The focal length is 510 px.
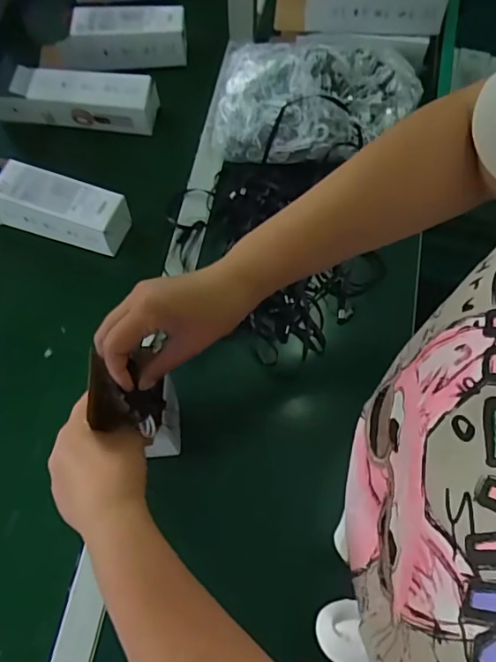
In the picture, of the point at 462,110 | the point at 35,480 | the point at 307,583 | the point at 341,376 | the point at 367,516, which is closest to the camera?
the point at 367,516

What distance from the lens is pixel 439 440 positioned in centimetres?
21.8

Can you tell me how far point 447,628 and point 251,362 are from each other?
1.535 ft

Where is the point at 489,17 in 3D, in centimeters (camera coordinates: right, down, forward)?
(47.5, -61.8, 99.0)

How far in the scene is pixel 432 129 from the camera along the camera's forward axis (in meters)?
0.375

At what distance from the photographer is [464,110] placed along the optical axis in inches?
14.49

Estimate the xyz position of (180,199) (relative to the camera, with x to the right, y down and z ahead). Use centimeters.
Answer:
(-9.9, -19.4, 74.2)

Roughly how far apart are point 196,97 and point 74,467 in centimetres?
67.9

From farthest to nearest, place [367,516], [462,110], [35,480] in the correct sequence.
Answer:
[35,480] → [462,110] → [367,516]

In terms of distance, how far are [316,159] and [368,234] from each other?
1.162ft

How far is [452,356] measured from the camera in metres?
0.229

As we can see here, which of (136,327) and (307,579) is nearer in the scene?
(136,327)

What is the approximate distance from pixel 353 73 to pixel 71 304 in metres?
0.519

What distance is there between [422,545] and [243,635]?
0.167m

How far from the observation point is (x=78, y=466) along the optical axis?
1.208 ft

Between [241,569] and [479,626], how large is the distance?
1.291 ft

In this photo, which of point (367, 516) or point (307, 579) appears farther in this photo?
point (307, 579)

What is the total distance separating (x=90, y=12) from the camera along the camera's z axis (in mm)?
807

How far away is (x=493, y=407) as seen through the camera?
8.17 inches

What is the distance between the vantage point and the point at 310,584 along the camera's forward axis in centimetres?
52.4

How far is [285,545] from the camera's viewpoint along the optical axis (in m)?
0.546

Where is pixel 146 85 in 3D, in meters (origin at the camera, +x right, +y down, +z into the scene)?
(-0.152, -0.370, 0.753)

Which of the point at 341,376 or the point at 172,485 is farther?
the point at 341,376
